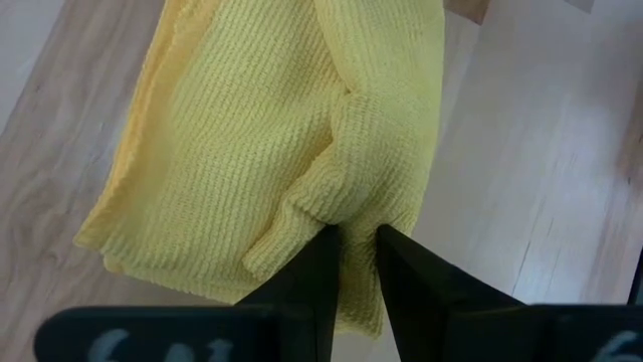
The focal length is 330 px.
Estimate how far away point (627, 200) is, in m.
0.136
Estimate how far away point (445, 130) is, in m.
0.126
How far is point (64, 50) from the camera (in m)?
0.110
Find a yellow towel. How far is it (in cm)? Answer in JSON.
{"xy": [282, 151], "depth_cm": 9.5}
